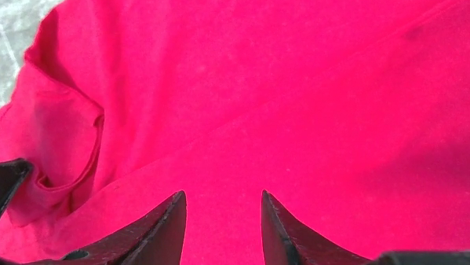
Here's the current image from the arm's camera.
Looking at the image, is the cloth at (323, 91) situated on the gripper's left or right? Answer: Right
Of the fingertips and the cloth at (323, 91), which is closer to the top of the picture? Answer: The cloth at (323, 91)
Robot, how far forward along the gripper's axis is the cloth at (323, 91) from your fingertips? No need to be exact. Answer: 0.09m
